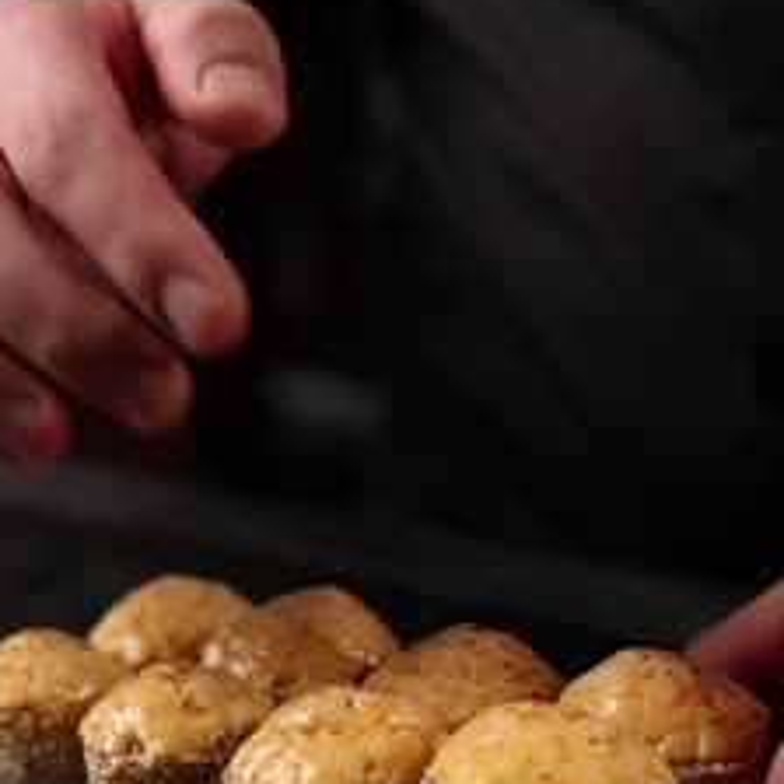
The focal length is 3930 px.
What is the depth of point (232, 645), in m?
0.76
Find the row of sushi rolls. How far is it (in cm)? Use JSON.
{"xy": [376, 757], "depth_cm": 69.2}
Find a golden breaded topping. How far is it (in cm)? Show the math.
Position in the image: (544, 761)
Edge pixels: (435, 761), (670, 771)
Apparent size = √((670 - 435)² + (771 - 761)²) = 235 px
Real size ≈ 4.0 cm
Distance from the camera = focal length · real size / apparent size = 3930 · 4.0 / 235 = 66.9 cm
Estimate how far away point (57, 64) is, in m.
0.74
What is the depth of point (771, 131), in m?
0.90
